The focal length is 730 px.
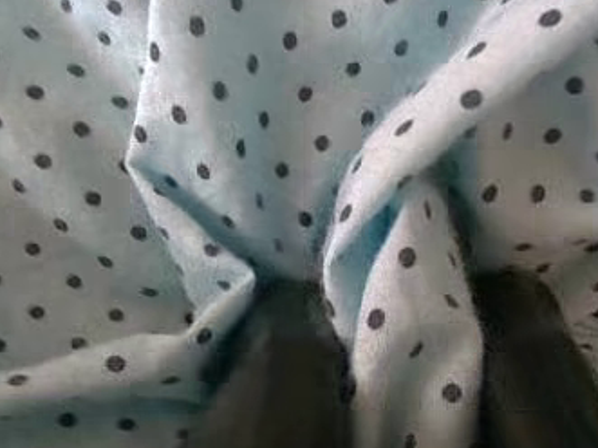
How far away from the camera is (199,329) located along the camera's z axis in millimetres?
77

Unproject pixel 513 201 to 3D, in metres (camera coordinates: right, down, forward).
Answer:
(0.024, -0.003, 0.083)

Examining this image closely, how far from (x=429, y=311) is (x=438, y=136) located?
0.019m

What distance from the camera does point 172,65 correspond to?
9.0 centimetres

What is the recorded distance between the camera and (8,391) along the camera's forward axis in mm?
88

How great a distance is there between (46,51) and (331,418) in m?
0.059

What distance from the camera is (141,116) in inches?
3.68

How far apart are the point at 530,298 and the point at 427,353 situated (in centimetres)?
1.5

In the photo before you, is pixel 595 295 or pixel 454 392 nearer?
pixel 454 392

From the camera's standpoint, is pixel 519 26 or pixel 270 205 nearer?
pixel 519 26

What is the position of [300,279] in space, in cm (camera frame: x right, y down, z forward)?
(0.0, 0.6, 8.0)

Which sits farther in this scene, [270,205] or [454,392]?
[270,205]

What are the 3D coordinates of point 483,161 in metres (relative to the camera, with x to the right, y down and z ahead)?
(0.021, -0.007, 0.082)

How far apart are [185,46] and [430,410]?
0.168 feet

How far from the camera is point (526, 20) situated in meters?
0.073

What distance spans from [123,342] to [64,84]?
35 mm

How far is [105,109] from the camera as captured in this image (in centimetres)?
9.3

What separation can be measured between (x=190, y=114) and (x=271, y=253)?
0.020 m

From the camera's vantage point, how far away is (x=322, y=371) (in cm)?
6.4

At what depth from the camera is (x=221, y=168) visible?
3.68 inches

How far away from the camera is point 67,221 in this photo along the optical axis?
0.324 feet
